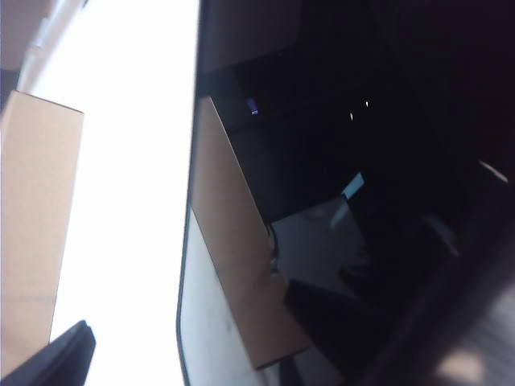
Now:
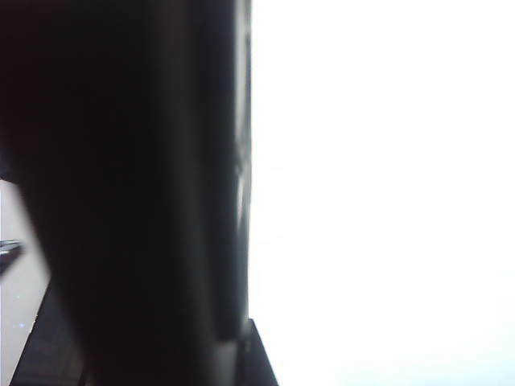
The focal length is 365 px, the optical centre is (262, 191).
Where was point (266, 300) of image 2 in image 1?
[111, 333]
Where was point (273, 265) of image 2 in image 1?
[114, 294]
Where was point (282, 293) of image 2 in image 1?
[123, 321]
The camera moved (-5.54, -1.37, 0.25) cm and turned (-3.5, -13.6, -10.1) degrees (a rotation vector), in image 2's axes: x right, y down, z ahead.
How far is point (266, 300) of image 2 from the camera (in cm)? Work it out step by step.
In image 1: (111, 333)
Lens distortion: small
Corrected for the turn = (111, 333) rotated by (3.5, 13.6, 10.1) degrees = (188, 280)
Parallax in x = 188 - 266 = -78 px
Pixels from centre = 188 - 262 = -74 px
Depth = (focal length * move right - pixels from centre * move ahead) / parallax = (365 * (-5.54) - (-74) * 0.25) / (-78) = (-2022.1 - (-18.5)) / (-78) = -2003.6 / (-78) = 25.7 cm
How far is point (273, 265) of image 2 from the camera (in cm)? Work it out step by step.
In image 1: (114, 294)
Lens distortion: small
Corrected for the turn = (114, 294) rotated by (3.5, 13.6, 10.1) degrees = (196, 246)
Parallax in x = 196 - 273 = -77 px
Pixels from centre = 196 - 262 = -66 px
Depth = (focal length * move right - pixels from centre * move ahead) / parallax = (365 * (-5.54) - (-66) * 0.25) / (-77) = (-2022.1 - (-16.5)) / (-77) = -2005.6 / (-77) = 26.0 cm
